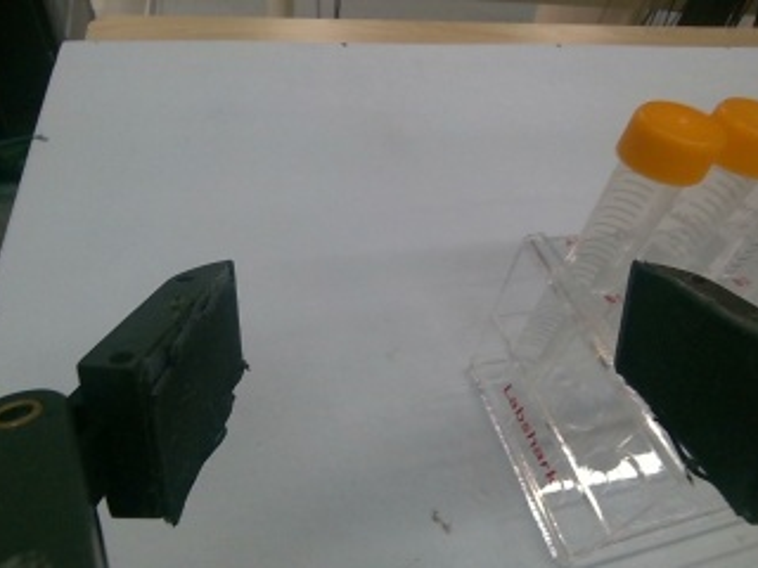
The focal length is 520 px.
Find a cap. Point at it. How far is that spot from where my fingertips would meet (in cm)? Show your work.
Where the fingertips would meet: at (422, 293), depth ≈ 11.2 cm
Cap: at (671, 143), depth ≈ 11.4 cm
Forward = object depth - fingertip depth = 11.4 - 11.2 = 0.2 cm
Right of the fingertips ≈ 5.6 cm
Down from the fingertips ≈ -3.4 cm
Distance = sqrt(forward^2 + right^2 + down^2) = sqrt(0.2^2 + 5.6^2 + (-3.4)^2) = 6.6 cm
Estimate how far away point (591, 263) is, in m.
0.15
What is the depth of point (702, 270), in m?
0.16
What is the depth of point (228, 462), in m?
0.17
